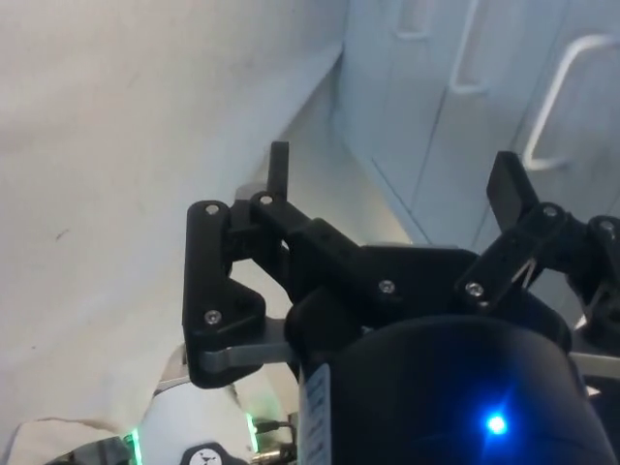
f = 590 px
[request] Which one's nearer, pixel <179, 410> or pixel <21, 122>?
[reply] pixel <21, 122>
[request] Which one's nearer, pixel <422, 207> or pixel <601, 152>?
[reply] pixel <601, 152>
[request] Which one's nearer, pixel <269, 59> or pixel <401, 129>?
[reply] pixel <401, 129>
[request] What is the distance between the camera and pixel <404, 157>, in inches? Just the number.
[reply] 17.8
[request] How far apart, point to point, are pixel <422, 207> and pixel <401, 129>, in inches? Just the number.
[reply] 2.5
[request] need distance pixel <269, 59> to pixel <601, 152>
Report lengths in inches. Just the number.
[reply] 12.8
